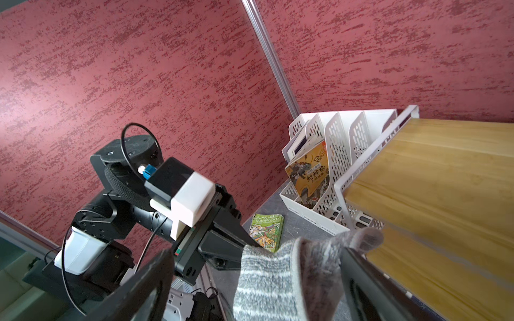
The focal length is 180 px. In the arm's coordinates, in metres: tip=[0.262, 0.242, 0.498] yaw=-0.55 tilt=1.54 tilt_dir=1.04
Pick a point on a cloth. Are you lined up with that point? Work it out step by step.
Cloth: pixel (290, 285)
Going straight down, the gripper lands at: (299, 313)
Gap right in the image ~ -0.004 m
Gap up in the image ~ 0.018 m
Image right, in the arm's axes = (cos(yaw), sin(yaw)) = (cos(-0.55), sin(-0.55)) = (0.853, -0.523)
Image up, in the arm's axes = (-sin(yaw), cos(yaw)) = (0.523, 0.853)
Move = gap right * image right + gap up * image up = -0.004 * (0.853, -0.523) + 0.018 * (0.523, 0.853) = (0.006, 0.017) m
Target = tip + move = (0.262, 0.242) + (0.006, 0.017) = (0.268, 0.259) m
Distance to move = sqrt(0.006**2 + 0.017**2) = 0.018 m
Lined up (within 0.02 m)? 0.018 < 0.02, so yes
